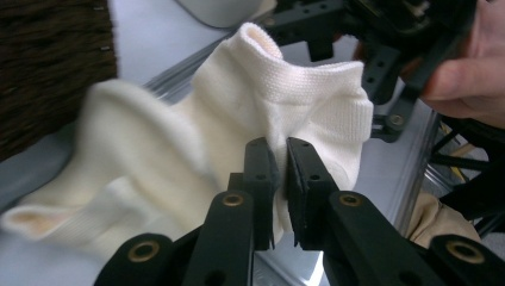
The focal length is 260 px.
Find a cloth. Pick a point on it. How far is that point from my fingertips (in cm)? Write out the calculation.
Where the fingertips would meet: at (275, 160), depth ≈ 11.4 cm
Cloth: at (159, 155), depth ≈ 10.5 cm
Forward = object depth − fingertip depth = 10.5 − 11.4 = -0.9 cm
Right of the fingertips ≈ -4.8 cm
Down from the fingertips ≈ -0.2 cm
Straight-line distance = √(forward² + right² + down²) = √((-0.9)² + (-4.8)² + (-0.2)²) = 4.9 cm
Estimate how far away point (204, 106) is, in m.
0.10
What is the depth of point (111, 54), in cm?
13.0
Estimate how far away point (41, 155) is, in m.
0.13
